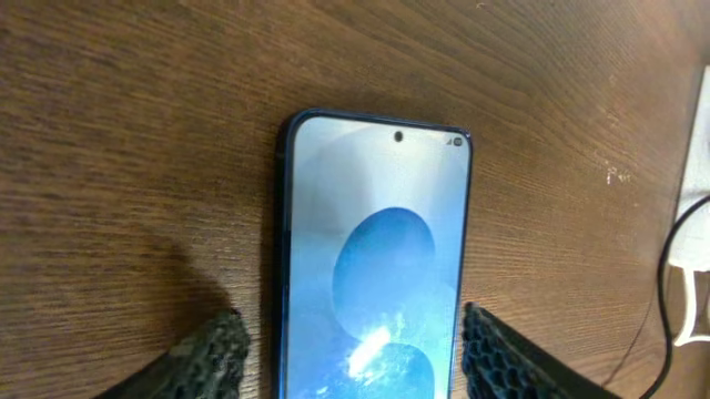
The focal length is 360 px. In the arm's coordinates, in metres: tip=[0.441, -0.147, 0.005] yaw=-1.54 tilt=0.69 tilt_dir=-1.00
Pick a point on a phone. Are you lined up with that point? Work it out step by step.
Phone: at (372, 255)
Where the gripper would land if lowered straight down: (326, 309)
Error right in the image ~ 0.016 m
Error up in the image ~ 0.014 m
Image right, in the arm's axes = (cos(yaw), sin(yaw)) = (cos(-1.54), sin(-1.54)) = (0.031, -1.000)
Image up, in the arm's axes = (-sin(yaw), cos(yaw)) = (1.000, 0.031)
Move = error right * image right + error up * image up = 0.016 * (0.031, -1.000) + 0.014 * (1.000, 0.031) = (0.014, -0.016) m
New position = tip + move = (0.441, -0.147) + (0.014, -0.016) = (0.455, -0.163) m
Length of the move = sqrt(0.014**2 + (-0.016)**2) = 0.021 m
Lined up (within 0.02 m)? 0.021 >= 0.02, so no
